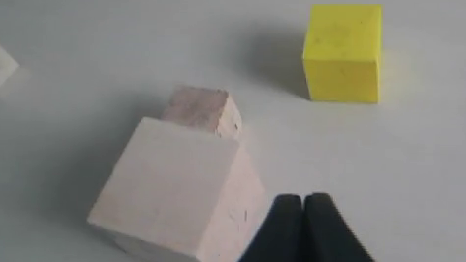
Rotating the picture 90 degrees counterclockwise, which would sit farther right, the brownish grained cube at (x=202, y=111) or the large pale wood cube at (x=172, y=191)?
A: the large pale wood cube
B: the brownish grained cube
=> A
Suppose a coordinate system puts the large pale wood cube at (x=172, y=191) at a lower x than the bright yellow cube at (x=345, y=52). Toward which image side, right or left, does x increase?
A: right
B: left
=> A
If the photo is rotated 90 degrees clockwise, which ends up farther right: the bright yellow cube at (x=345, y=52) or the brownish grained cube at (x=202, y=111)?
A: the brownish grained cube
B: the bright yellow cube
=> B
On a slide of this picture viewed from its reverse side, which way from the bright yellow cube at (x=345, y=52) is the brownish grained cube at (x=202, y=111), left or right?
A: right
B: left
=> A
